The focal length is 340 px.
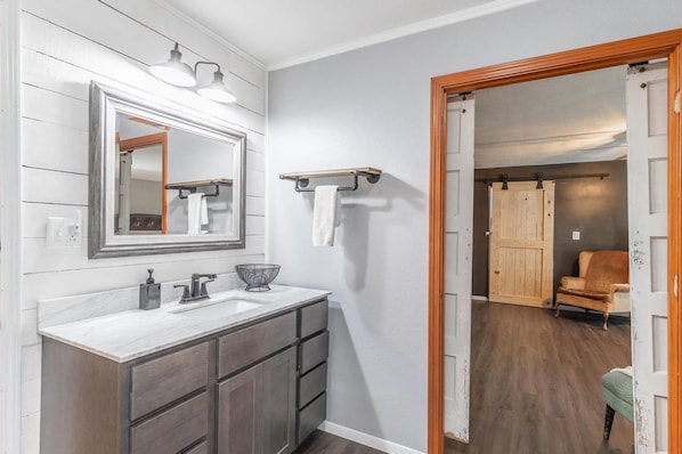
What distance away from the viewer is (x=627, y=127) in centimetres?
169

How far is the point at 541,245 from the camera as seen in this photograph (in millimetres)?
5490

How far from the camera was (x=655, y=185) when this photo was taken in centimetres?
160

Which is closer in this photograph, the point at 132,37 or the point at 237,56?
the point at 132,37

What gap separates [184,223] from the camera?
1935 mm

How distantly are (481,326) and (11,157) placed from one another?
4701 mm

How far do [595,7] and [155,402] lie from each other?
97.3 inches

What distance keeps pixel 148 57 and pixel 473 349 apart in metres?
3.77

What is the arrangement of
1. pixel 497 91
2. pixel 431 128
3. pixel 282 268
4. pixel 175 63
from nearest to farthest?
pixel 175 63 → pixel 431 128 → pixel 282 268 → pixel 497 91

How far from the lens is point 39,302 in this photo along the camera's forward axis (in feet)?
4.36

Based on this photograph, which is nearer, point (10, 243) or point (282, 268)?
point (10, 243)

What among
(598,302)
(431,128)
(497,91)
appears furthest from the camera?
(598,302)

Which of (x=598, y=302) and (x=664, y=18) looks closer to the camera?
(x=664, y=18)

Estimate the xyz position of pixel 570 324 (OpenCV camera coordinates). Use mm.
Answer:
(3088, 1310, 4648)

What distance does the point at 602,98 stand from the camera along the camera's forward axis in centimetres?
306

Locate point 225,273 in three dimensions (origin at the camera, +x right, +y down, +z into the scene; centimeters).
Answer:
(-74, 29, 217)

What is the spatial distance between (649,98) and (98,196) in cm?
256

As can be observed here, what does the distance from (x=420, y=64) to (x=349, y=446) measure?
7.58ft

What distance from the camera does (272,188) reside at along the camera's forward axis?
8.09ft

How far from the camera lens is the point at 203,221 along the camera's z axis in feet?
6.71

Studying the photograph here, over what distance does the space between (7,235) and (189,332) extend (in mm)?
758

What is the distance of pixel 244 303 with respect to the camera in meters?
1.98

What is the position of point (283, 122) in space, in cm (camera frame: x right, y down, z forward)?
(-41, -74, 242)
